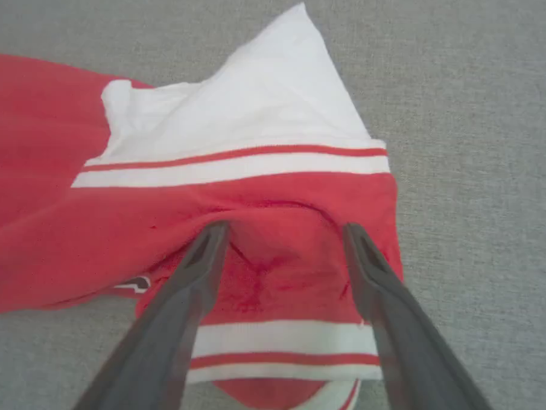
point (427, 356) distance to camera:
6.2 cm
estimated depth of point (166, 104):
16.3 cm
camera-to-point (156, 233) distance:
12.7 cm
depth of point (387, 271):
8.7 cm
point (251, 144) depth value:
12.8 cm
